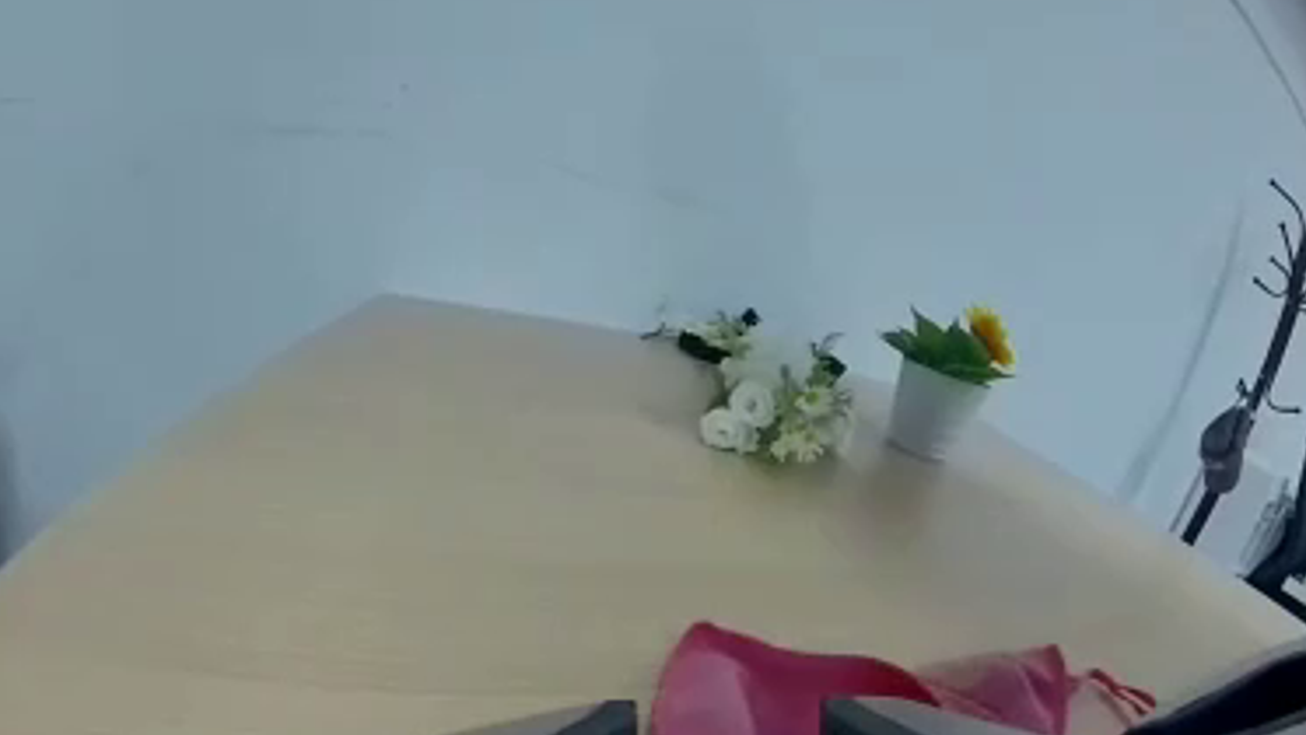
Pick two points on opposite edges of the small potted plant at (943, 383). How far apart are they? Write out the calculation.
Physical size ≈ 10.9 cm
Opposite edges: (897, 387), (999, 380)
Size in pixels = √((999 − 897)² + (387 − 380)²) = 102 px
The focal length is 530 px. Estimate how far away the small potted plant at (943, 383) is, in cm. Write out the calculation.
Depth = focal length × physical size / size in pixels = 530 × 10.9 / 102 = 56.6 cm
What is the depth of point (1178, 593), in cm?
38.6
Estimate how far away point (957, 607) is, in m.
0.297
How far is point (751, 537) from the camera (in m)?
0.317
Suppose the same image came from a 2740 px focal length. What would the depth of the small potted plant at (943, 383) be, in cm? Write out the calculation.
Depth = focal length × physical size / size in pixels = 2740 × 10.9 / 102 = 292.8 cm
